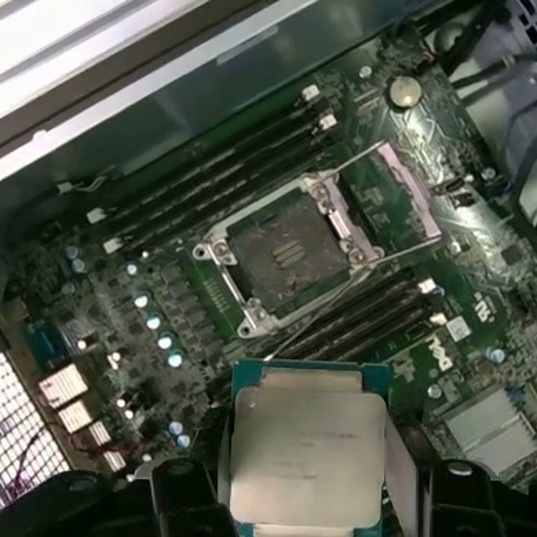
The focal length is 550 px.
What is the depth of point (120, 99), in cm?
19.0
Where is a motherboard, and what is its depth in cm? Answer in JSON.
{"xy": [335, 226], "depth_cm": 33.5}
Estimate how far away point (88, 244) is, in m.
0.34
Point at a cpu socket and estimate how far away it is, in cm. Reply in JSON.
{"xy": [295, 248], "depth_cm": 33.9}
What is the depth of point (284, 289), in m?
0.34
